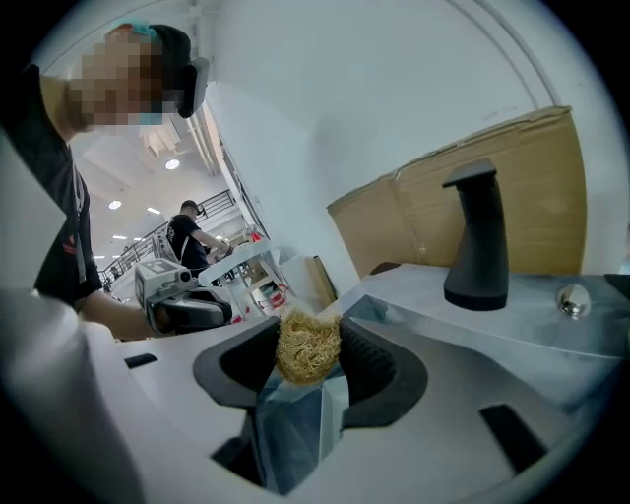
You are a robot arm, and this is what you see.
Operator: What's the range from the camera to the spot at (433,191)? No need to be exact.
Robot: 20 centimetres
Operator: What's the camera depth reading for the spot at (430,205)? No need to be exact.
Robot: 22 centimetres
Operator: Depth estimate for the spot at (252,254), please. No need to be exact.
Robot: 111 centimetres
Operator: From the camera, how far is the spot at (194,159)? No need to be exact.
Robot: 557 centimetres
